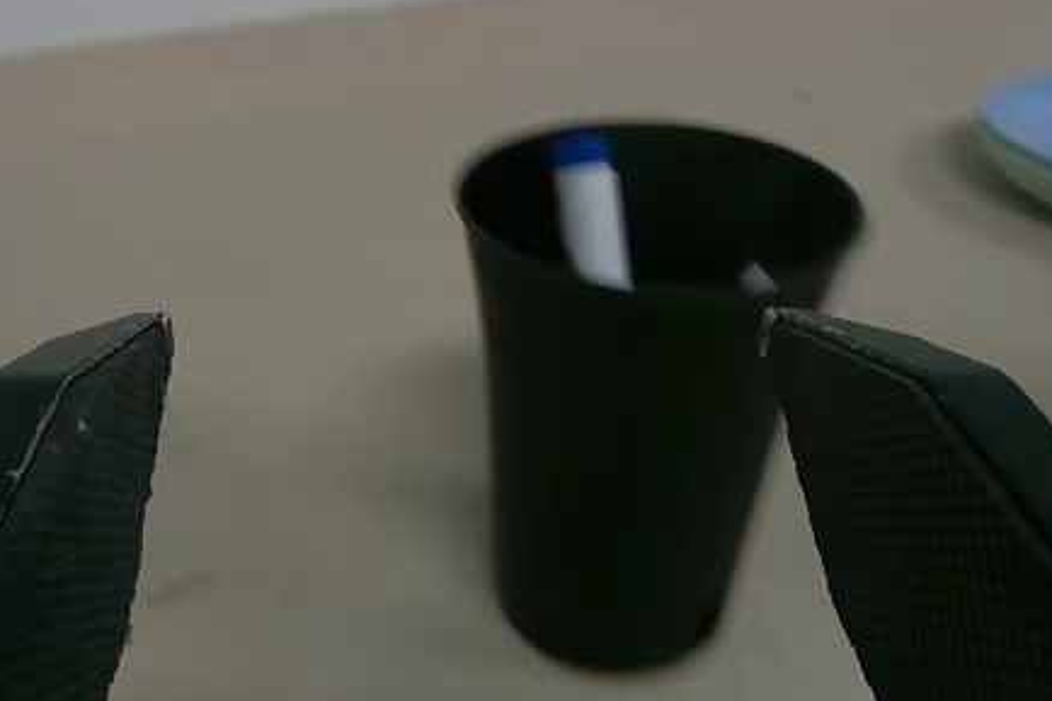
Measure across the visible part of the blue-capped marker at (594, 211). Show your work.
Physical size ≈ 1.5 cm
Edges: (559, 216), (624, 208)
Size in the image = √((624 − 559)² + (216 − 208)²) = 65 px
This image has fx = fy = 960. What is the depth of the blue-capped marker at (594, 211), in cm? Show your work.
Depth = focal length × physical size / size in the image = 960 × 1.5 / 65 = 22.2 cm
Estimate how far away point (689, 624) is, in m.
0.215
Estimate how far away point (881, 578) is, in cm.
8.0
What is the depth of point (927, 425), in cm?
7.3
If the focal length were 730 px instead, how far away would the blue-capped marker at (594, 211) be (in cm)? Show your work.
Depth = focal length × physical size / size in the image = 730 × 1.5 / 65 = 16.8 cm
